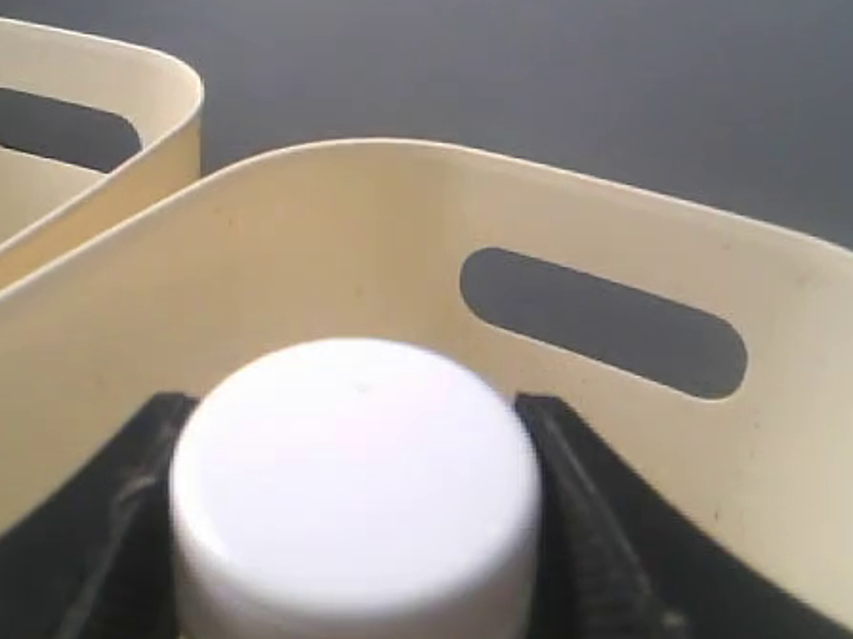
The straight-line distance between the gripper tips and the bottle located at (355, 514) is 3.0 cm.
